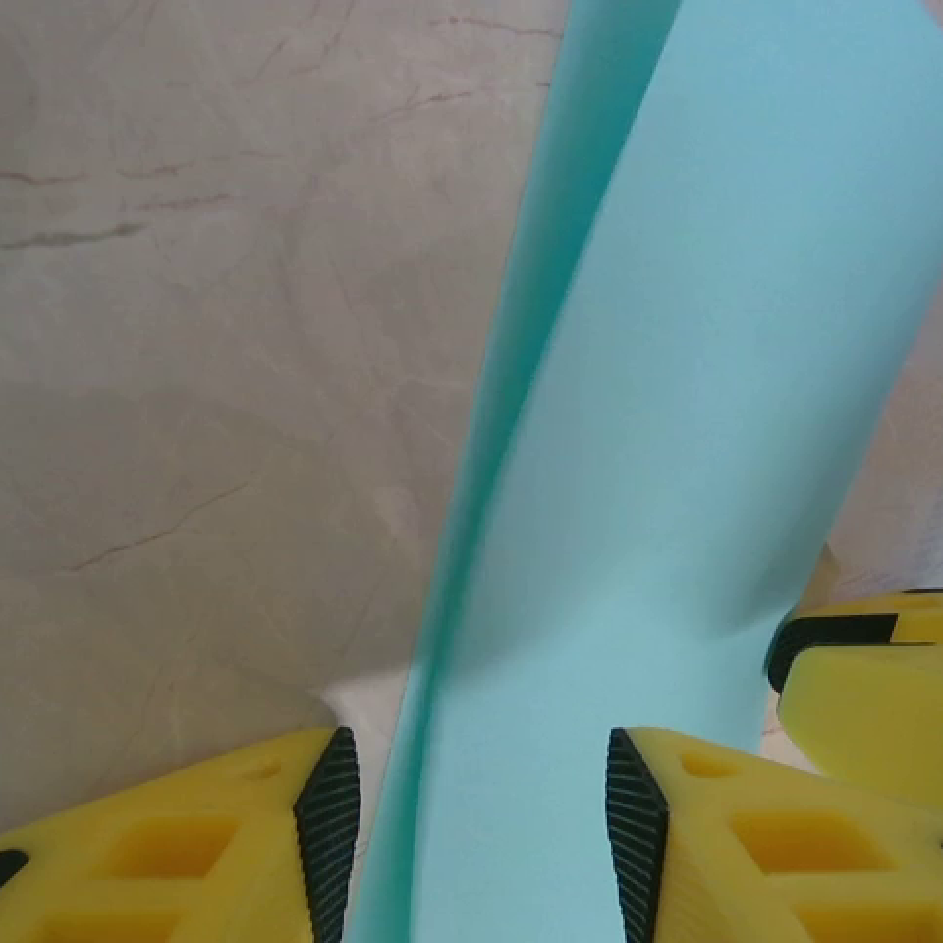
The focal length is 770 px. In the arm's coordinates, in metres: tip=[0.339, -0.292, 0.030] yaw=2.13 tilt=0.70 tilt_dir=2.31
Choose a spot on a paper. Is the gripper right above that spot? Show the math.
Paper: at (731, 246)
Spot straight below the gripper: (426, 722)
Offset right in the image ≈ 0.054 m
Offset up in the image ≈ 0.058 m
Image right, in the arm's axes = (cos(yaw), sin(yaw)) = (cos(2.13), sin(2.13)) = (-0.531, 0.848)
Image up, in the arm's axes = (-sin(yaw), cos(yaw)) = (-0.848, -0.531)
Move = offset right · image right + offset up · image up = 0.054 · (-0.531, 0.848) + 0.058 · (-0.848, -0.531) = (-0.078, 0.015) m
New position = tip + move = (0.339, -0.292) + (-0.078, 0.015) = (0.261, -0.277) m
Distance to move = √((-0.078)² + 0.015²) = 0.079 m
Lined up (within 0.02 m)? 0.079 ≥ 0.02, so no
